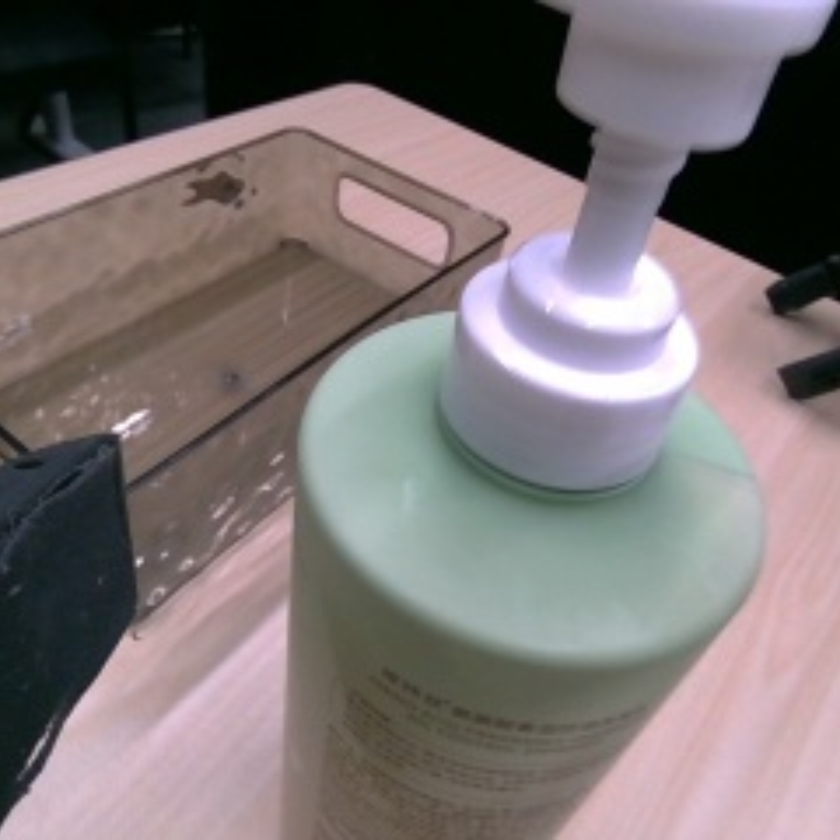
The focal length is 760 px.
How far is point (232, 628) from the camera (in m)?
0.294
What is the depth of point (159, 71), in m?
2.108
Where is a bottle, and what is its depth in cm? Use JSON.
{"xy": [530, 502], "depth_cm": 11.2}
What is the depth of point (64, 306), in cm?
36.9
